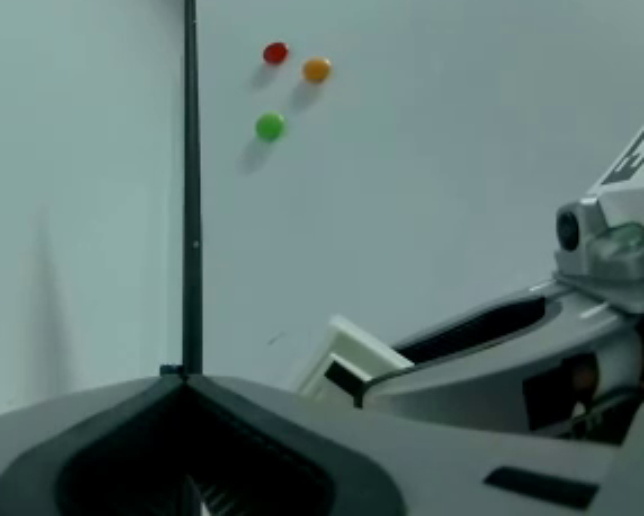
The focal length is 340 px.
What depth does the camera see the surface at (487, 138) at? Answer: Approximately 29.2 centimetres
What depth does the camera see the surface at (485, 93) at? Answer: Approximately 30.0 centimetres
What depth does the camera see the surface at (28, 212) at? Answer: Approximately 46.4 centimetres
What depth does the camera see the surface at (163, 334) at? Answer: Approximately 87.9 centimetres
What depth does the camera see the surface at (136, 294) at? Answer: Approximately 78.0 centimetres
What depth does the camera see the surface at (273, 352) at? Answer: Approximately 28.0 centimetres
